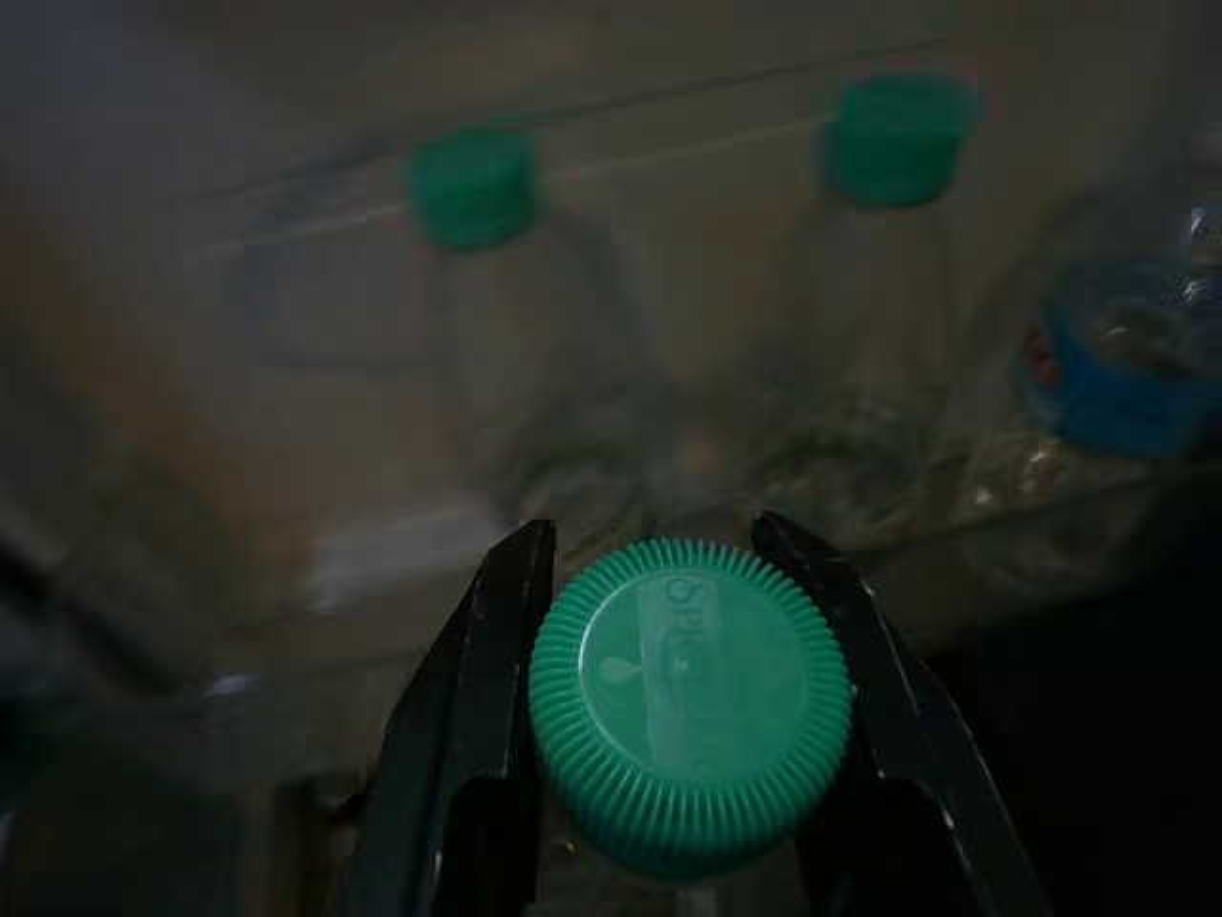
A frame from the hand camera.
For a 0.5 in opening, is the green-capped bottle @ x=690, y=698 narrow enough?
no
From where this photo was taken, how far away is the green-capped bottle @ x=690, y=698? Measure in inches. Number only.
2.7
